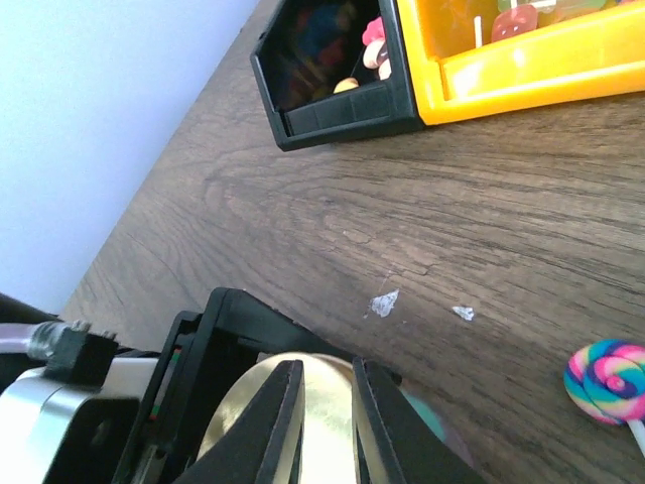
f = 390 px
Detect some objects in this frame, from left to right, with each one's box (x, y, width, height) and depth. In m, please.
- black plastic bin: [251, 0, 173, 150]; 0.294 m
- red lollipop: [492, 4, 46, 38]; 0.194 m
- colorful swirl lollipop: [563, 340, 82, 116]; 0.123 m

